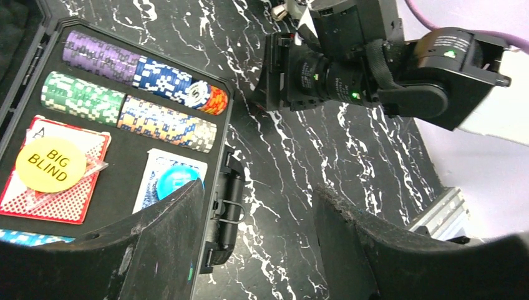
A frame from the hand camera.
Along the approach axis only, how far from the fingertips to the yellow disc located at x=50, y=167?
It's 5.8 cm.

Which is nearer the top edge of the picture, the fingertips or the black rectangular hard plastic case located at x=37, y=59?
The black rectangular hard plastic case located at x=37, y=59 is closer to the top edge than the fingertips.

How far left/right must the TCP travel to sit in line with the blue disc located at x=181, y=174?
My estimate is 8.2 cm to the left.

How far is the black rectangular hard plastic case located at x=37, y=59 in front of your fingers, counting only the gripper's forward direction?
15.8 cm more.

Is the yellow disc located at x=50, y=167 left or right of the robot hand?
Going by the photo, left.

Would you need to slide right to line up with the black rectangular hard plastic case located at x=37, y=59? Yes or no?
No

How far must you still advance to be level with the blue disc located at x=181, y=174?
I'd say 8.5 cm.

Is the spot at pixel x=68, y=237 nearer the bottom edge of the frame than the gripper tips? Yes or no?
Yes.

